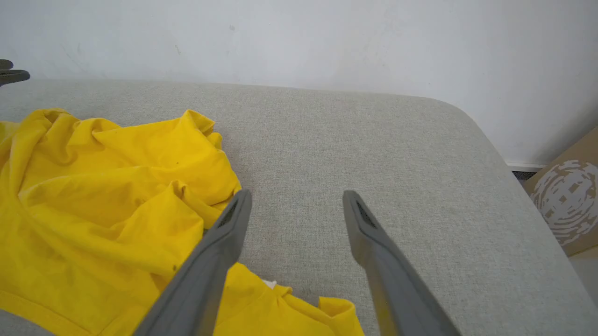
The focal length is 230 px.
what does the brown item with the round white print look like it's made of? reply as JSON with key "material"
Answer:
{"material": "cardboard"}
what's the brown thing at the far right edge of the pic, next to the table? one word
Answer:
Box
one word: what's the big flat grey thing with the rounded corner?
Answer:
Table
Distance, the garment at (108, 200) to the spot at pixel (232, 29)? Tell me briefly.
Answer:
Best guess: 394 millimeters.
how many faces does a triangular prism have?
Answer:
five faces
